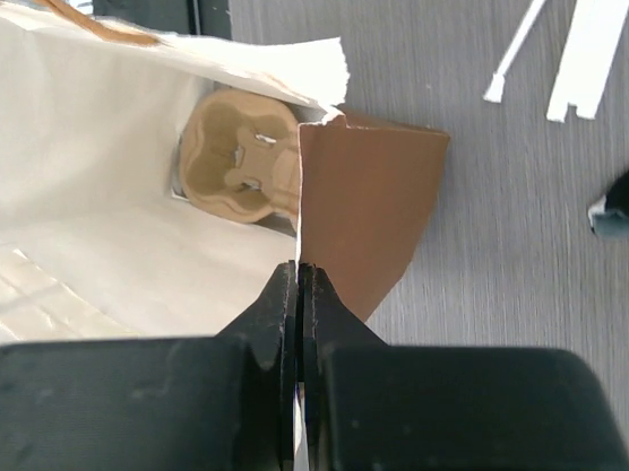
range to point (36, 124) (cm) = 25.9
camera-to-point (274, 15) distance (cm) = 39.4
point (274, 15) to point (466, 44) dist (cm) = 17.1
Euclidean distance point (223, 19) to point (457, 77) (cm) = 22.2
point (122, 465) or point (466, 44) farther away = point (466, 44)
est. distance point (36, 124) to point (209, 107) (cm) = 14.6
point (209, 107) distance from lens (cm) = 37.6
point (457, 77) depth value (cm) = 36.9
